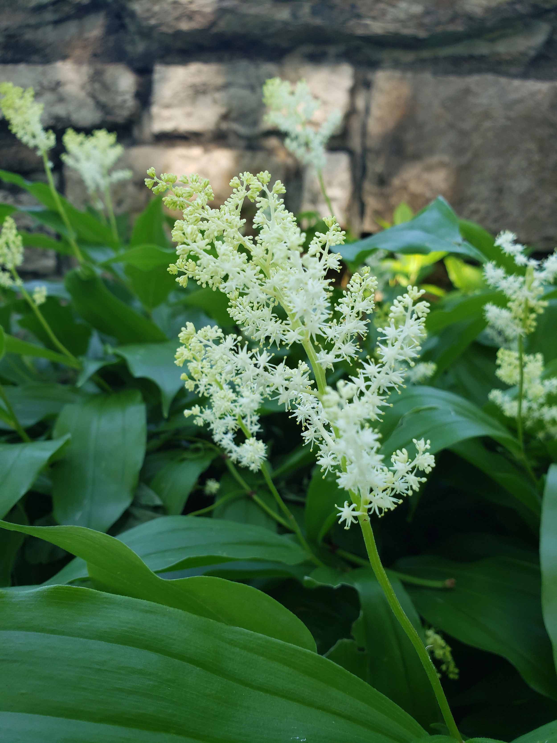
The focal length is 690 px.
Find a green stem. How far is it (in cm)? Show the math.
Location: (519, 409)
Edges: (519, 335), (535, 484)
Apparent span = √((535 − 519)² + (484 − 335)²) = 150 px
Physical span ≈ 7.2 cm
Depth = focal length × physical span ÷ apparent span = 690 × 7.2 ÷ 150 = 33.1 cm
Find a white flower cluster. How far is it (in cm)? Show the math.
Location: (291, 317)
Edges: (151, 169), (398, 501)
Apparent span = √((398 − 151)² + (501 − 169)²) = 414 px
Physical span ≈ 12.9 cm
Depth = focal length × physical span ÷ apparent span = 690 × 12.9 ÷ 414 = 21.5 cm
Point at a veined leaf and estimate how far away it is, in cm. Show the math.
Location: (417, 236)
Edges: (338, 248), (459, 230)
Apparent span = √((459 − 338)² + (248 − 230)²) = 122 px
Physical span ≈ 6.7 cm
Depth = focal length × physical span ÷ apparent span = 690 × 6.7 ÷ 122 = 37.9 cm
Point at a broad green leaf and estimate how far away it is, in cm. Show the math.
Location: (197, 544)
Edges: (50, 580), (295, 542)
Apparent span = √((295 − 50)² + (580 − 542)²) = 248 px
Physical span ≈ 11.0 cm
Depth = focal length × physical span ÷ apparent span = 690 × 11.0 ÷ 248 = 30.6 cm
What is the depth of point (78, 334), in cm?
49.0
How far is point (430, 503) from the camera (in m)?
0.404
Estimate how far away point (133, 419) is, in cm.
38.7
